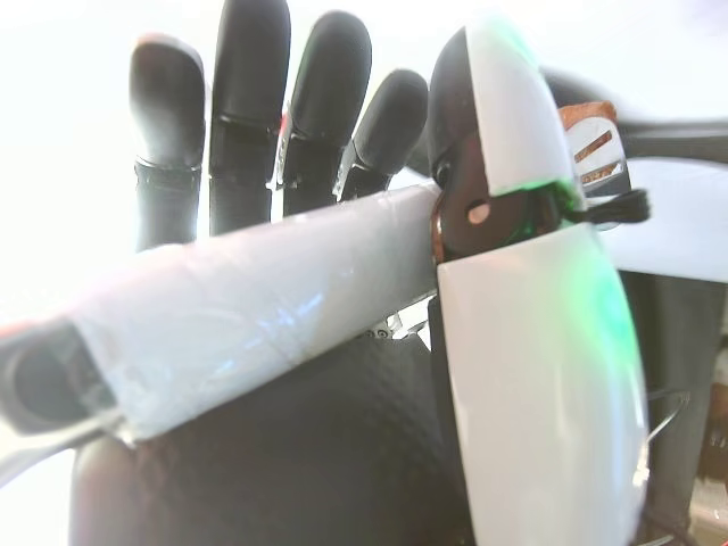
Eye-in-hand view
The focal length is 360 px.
Query: Measure how far the surface at (661, 447) and the surface at (704, 375) are from each other. Measure in m.
Result: 0.217
Query: How far from the camera would you say the surface at (704, 375) is, in m?
Result: 0.894
Query: In this photo, does the surface at (661, 447) lie less than 2 metres from the point the shot was taken from? (Y/N)
Result: Y
